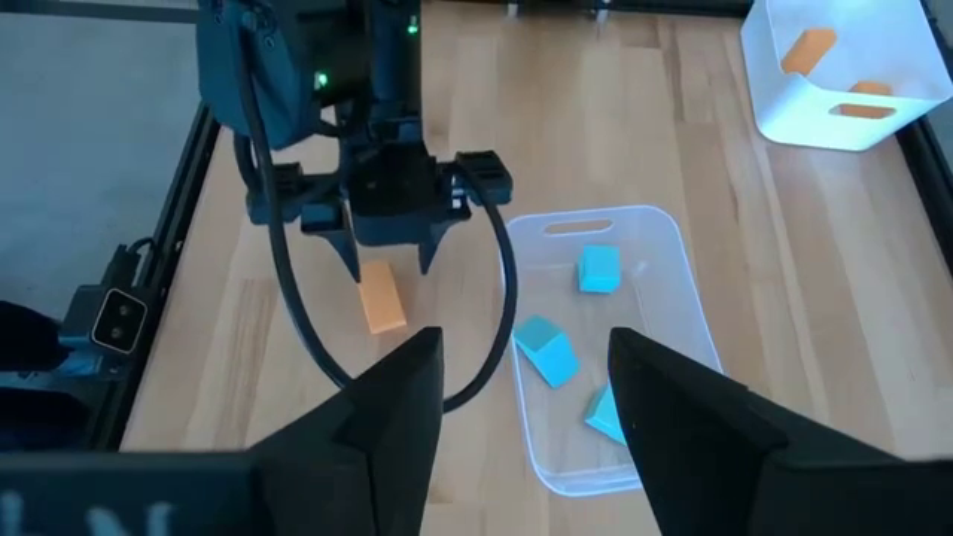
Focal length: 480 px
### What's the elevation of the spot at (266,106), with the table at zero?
roughly 220 mm

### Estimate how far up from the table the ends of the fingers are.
roughly 297 mm

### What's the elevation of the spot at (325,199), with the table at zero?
roughly 132 mm

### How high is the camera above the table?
roughly 404 mm

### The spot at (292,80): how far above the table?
roughly 238 mm

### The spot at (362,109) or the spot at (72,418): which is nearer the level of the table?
the spot at (72,418)

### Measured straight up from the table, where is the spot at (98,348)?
roughly 44 mm

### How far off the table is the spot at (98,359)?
roughly 28 mm

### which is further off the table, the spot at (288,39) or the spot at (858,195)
the spot at (288,39)

